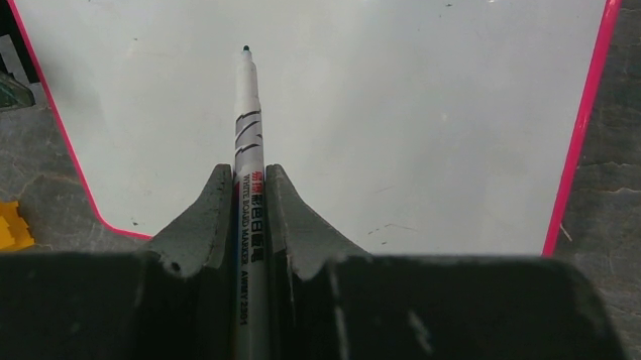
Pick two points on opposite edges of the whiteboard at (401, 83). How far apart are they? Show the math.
True size ≈ 41.8 cm
Opposite edges: (61, 124), (601, 60)
Apparent size = √((601 − 61)² + (124 − 60)²) = 544 px
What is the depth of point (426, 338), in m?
0.030
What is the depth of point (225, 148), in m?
0.358
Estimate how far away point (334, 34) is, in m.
0.275
